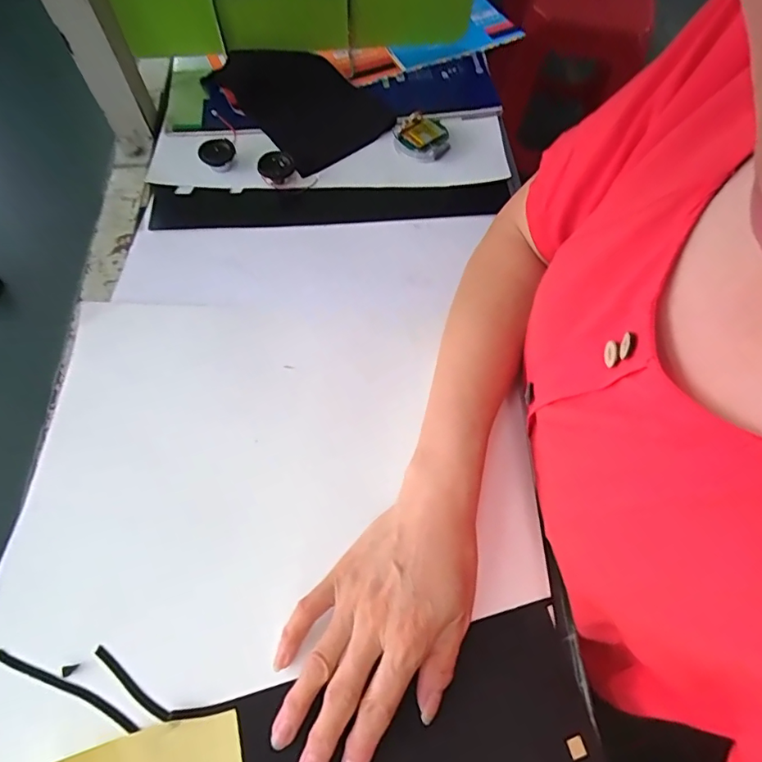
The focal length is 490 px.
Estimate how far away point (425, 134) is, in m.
0.517
